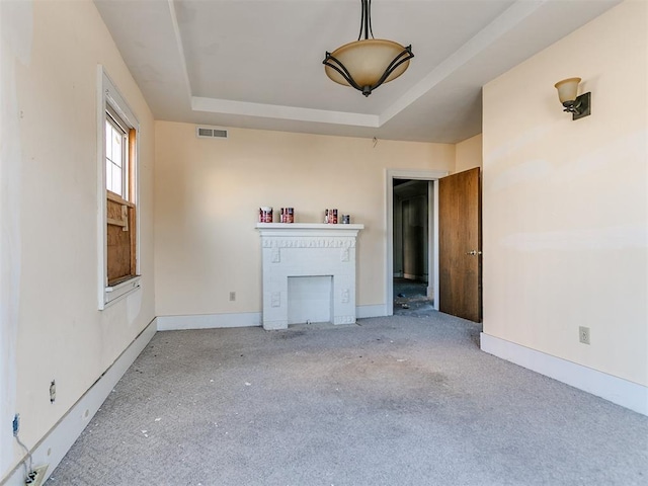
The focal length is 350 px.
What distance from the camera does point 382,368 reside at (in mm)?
2855

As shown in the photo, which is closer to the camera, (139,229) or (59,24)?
(59,24)

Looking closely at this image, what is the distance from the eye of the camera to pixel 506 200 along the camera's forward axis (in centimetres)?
306

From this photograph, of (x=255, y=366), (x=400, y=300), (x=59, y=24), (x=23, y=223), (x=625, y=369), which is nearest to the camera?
(x=23, y=223)

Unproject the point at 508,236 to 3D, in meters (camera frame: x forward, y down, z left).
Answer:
(3.03, -0.06, -1.62)

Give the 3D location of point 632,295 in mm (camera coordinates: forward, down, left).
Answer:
(2125, 320, -1895)

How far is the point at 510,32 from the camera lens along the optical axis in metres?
2.45

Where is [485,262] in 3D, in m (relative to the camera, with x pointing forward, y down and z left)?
(3.31, 0.19, -1.55)

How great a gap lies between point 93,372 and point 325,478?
5.02 feet

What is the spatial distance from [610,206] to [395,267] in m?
7.80

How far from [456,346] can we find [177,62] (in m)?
3.60

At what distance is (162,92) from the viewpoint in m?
3.39

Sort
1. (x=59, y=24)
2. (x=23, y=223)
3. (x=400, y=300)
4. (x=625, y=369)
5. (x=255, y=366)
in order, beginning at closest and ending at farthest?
(x=23, y=223)
(x=59, y=24)
(x=625, y=369)
(x=255, y=366)
(x=400, y=300)

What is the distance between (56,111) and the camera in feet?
5.41

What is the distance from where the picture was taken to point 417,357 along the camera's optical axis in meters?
3.11

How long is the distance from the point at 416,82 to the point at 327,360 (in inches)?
112

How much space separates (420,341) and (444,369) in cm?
80

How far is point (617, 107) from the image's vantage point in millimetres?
2199

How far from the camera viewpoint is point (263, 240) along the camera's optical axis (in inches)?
167

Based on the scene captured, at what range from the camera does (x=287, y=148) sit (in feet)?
15.0

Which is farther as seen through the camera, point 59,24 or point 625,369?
point 625,369

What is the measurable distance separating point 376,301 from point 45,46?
4.25 metres

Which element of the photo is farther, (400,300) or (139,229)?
(400,300)
